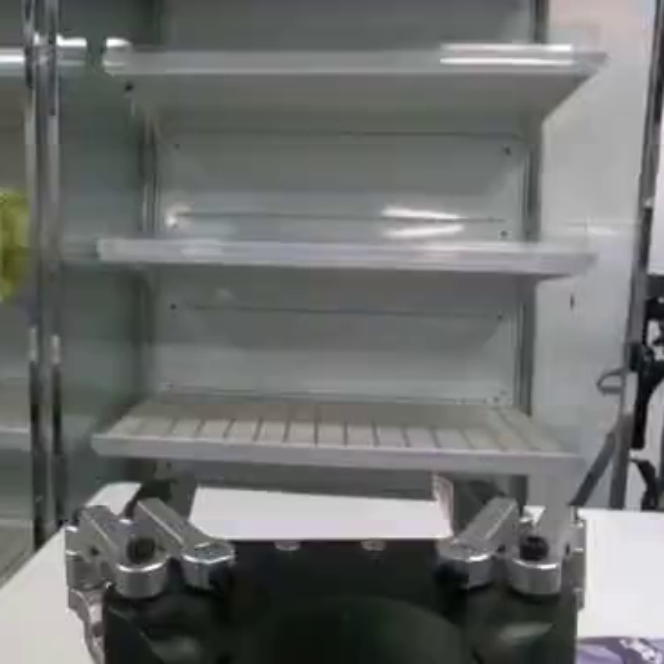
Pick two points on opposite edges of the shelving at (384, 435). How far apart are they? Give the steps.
Physical size ≈ 87.4 cm
Endpoints: (117, 423), (560, 444)
Apparent size = sqrt((560 - 117)^2 + (444 - 423)^2) = 443 px
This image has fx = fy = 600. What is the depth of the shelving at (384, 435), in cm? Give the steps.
Distance from the camera = focal length * physical size / apparent size = 600 * 87.4 / 443 = 118.4 cm
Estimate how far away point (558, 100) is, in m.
1.18
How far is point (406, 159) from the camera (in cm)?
140.9
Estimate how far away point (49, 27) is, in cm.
94.1
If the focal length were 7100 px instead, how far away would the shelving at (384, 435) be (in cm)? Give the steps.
Distance from the camera = focal length * physical size / apparent size = 7100 * 87.4 / 443 = 1400.8 cm
